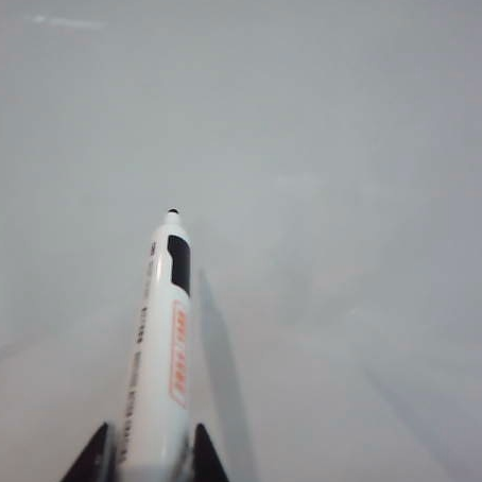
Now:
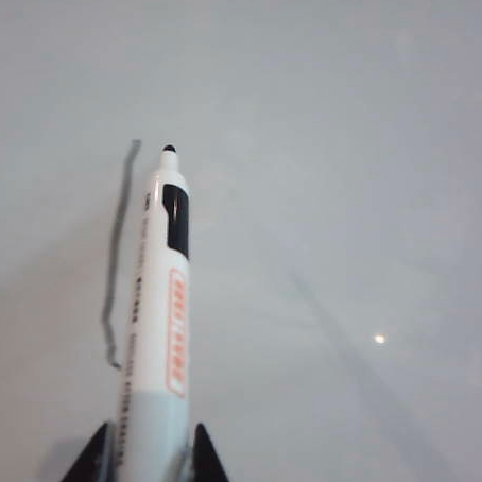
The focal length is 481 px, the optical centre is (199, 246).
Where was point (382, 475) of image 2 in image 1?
out of view
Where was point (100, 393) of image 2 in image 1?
[229, 411]
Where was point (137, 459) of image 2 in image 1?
moved
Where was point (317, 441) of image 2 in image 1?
[481, 478]
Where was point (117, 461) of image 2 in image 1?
on the gripper
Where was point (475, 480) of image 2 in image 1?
out of view
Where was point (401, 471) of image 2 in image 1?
out of view
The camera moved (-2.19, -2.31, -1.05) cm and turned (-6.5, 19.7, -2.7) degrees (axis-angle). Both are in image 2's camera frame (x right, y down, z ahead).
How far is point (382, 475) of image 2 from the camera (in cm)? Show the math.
In image 1: out of view, so can't triangulate
Depth by eye ≈ 22.6 cm
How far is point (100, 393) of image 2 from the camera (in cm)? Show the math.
In image 1: (229, 411)
Lens distortion: small
With the camera's turn undone = (229, 411) rotated by (6.5, -19.7, 2.7) degrees = (55, 354)
Disparity in x = 55 − 100 = -45 px
Pixels from centre = 55 − 199 = -144 px
Depth = (focal length × move right − pixels from centre × move ahead) ÷ disparity = (481 × (-2.19) − (-144) × (-1.05)) ÷ (-45) = (-1053.39 − 151.2) ÷ (-45) = -1204.59 ÷ (-45) = 26.8 cm
